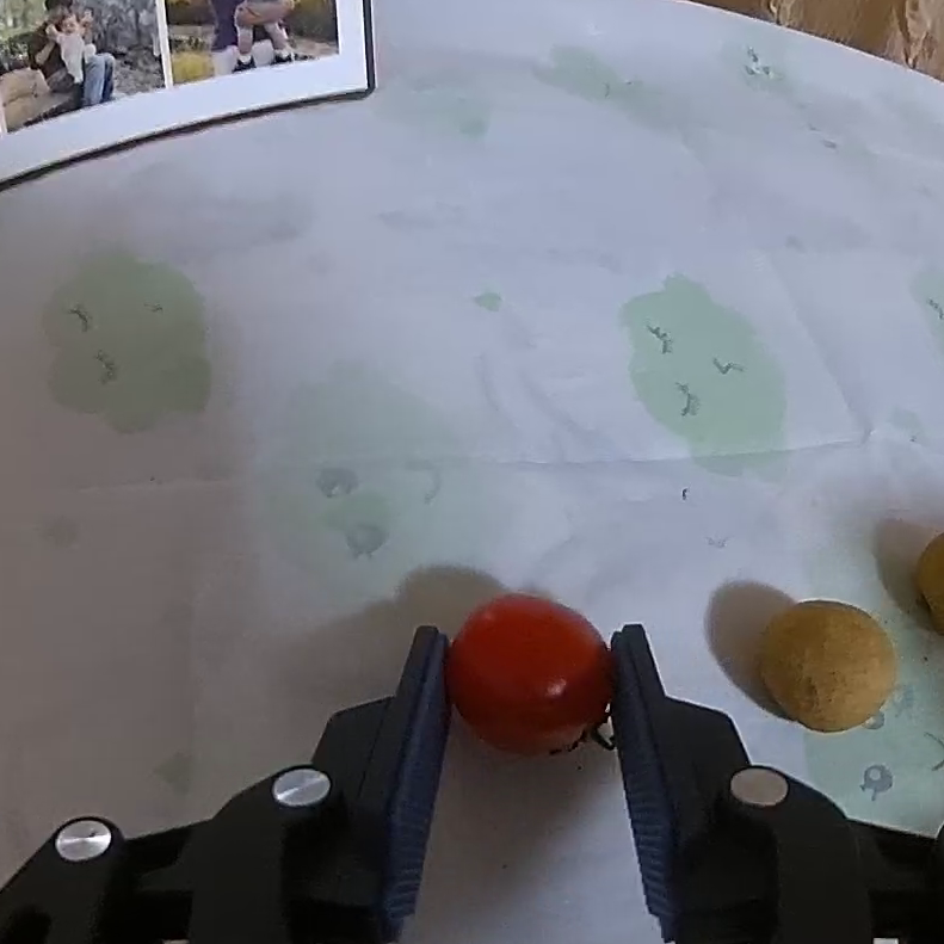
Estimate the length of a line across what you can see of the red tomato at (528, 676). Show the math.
Actual size ≈ 2.6 cm
Opposite edges: (516, 754), (542, 598)
Size in pixels = √((542 − 516)² + (754 − 598)²) = 158 px
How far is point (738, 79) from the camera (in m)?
0.347
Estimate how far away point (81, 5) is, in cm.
18.7
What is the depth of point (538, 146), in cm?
26.0
